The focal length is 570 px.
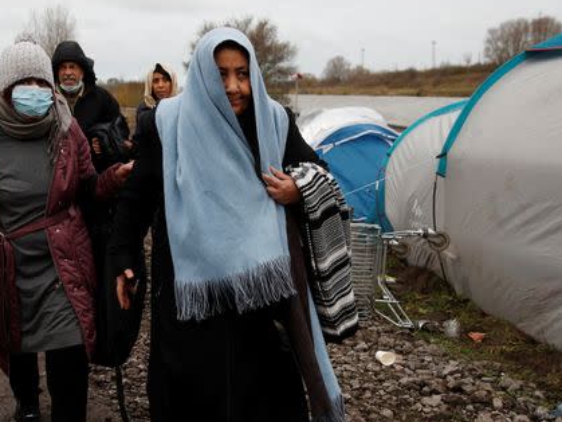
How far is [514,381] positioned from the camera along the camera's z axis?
4.05m

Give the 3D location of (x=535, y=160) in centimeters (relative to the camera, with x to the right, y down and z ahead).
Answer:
(192, -37, 457)

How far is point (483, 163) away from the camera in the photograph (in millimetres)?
5179

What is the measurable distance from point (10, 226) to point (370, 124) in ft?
21.2

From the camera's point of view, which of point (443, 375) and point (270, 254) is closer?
point (270, 254)

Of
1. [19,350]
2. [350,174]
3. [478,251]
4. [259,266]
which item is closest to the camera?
[259,266]

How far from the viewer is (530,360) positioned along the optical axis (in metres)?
4.31

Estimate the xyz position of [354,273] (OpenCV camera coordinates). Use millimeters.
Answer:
(618, 538, 4957)

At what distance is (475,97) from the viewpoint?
5694mm

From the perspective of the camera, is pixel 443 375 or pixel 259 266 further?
pixel 443 375

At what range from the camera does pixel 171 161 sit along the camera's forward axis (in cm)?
225

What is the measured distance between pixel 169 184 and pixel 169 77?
2.96 m

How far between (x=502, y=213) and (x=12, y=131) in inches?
151

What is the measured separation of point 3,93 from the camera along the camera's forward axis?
2578mm

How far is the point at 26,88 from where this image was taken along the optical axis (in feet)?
8.33

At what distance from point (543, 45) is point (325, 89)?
60.0 meters

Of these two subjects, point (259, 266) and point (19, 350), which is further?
point (19, 350)

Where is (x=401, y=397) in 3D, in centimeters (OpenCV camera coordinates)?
(79, 123, 381)

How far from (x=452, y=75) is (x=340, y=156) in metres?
48.0

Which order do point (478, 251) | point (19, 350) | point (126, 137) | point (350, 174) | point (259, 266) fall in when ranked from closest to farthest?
point (259, 266) → point (19, 350) → point (126, 137) → point (478, 251) → point (350, 174)

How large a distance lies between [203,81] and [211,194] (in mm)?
431

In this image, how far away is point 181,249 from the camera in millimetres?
2179

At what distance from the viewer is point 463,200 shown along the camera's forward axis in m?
5.40
